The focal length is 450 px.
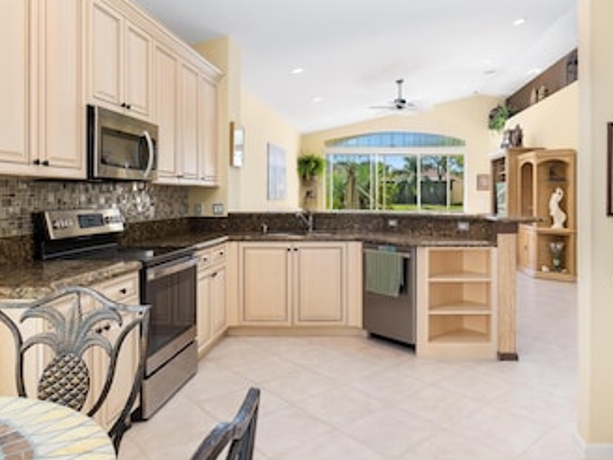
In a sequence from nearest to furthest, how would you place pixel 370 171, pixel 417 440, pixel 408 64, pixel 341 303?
pixel 417 440, pixel 341 303, pixel 408 64, pixel 370 171

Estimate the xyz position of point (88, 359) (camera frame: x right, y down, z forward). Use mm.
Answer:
(-982, 593, 2388)

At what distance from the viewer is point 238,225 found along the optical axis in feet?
14.8

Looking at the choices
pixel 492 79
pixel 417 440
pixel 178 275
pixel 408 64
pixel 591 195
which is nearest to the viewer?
pixel 591 195

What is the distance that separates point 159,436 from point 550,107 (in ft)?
22.4

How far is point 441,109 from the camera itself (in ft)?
34.1

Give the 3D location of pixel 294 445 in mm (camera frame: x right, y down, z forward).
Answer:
(-26, 1050, 2369)

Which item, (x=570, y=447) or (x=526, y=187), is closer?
(x=570, y=447)

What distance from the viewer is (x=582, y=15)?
74.9 inches

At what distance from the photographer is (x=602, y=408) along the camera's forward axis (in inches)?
78.1

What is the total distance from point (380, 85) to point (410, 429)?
6204mm

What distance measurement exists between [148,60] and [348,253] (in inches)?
83.1

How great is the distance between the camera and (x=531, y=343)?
369cm

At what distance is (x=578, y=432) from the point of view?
6.92 feet

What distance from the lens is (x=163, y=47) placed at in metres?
3.47

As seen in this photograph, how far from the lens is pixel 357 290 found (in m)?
3.97

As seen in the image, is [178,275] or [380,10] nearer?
[178,275]

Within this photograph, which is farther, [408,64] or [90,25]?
[408,64]

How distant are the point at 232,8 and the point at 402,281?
2604mm

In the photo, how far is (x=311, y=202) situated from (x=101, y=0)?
29.2ft

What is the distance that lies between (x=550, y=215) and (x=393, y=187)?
16.5ft

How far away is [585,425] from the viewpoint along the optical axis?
6.65ft

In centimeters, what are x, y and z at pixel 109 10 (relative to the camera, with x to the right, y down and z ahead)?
(-115, -134, 286)
